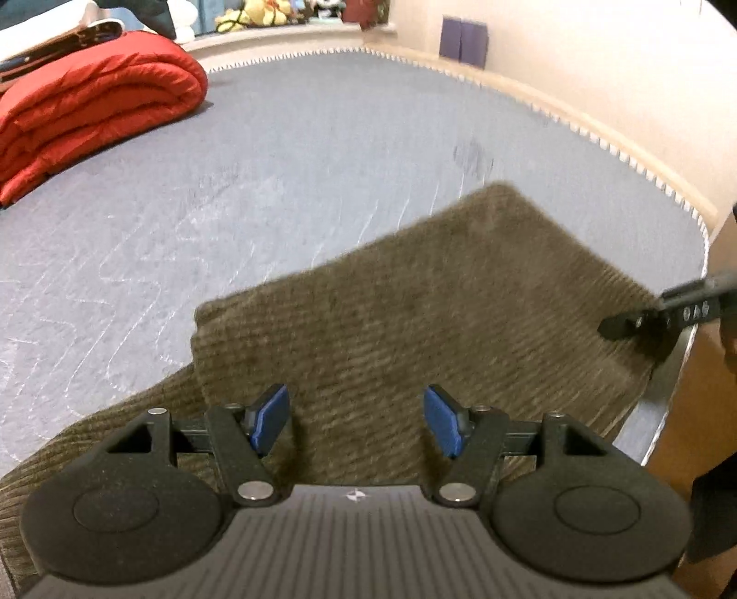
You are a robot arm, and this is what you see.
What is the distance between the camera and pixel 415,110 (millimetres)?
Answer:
657 mm.
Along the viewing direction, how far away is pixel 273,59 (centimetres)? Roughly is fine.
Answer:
108 cm.
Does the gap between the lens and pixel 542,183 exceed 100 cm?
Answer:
No.
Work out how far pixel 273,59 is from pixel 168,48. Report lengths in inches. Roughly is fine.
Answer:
29 in.
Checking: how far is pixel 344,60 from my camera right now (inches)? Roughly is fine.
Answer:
41 in.
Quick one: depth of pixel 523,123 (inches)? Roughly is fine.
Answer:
27 in.
